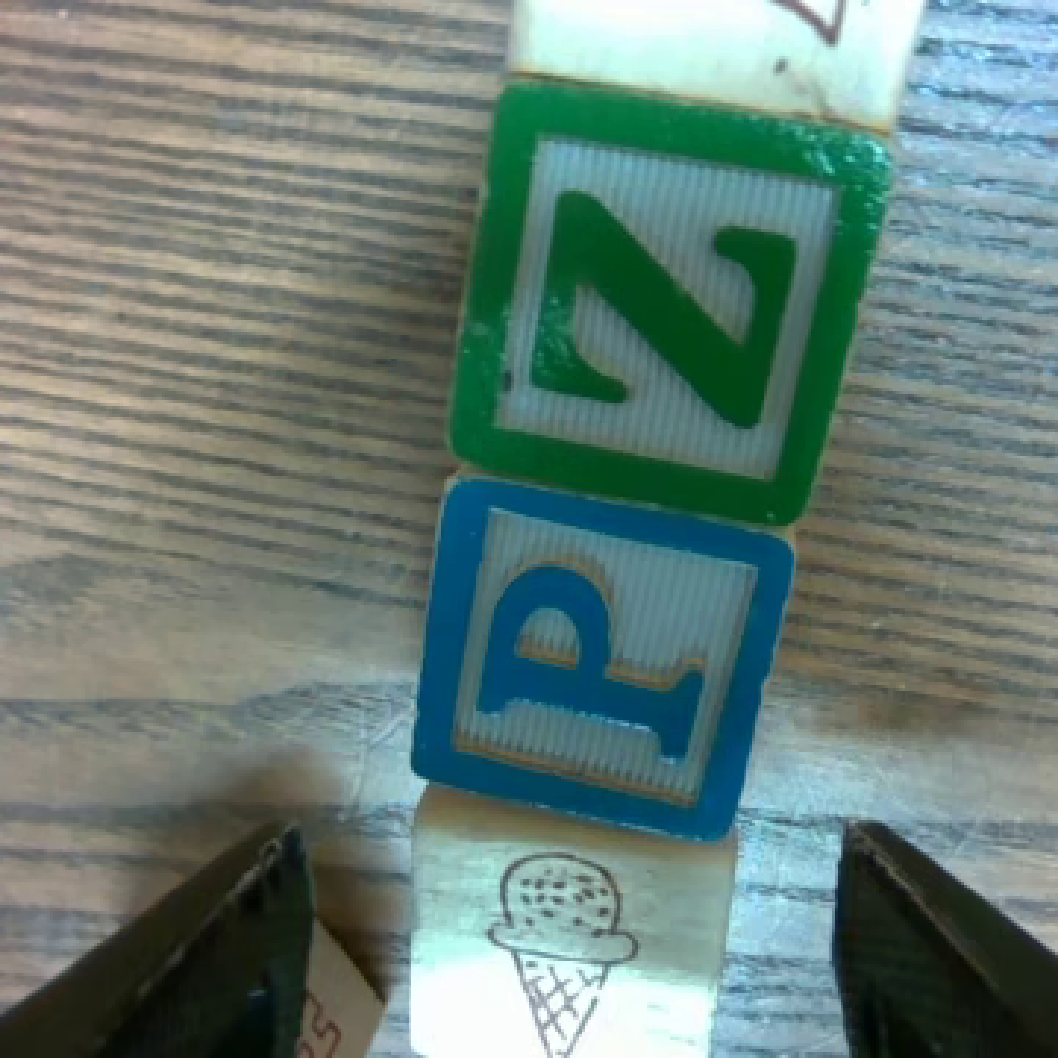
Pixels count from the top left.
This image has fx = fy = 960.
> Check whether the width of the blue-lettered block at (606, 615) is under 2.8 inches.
Yes.
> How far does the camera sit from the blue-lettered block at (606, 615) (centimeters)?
8.1 centimeters.
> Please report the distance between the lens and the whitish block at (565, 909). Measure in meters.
0.091 meters.
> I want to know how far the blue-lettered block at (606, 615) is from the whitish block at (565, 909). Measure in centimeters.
3.1 centimeters.
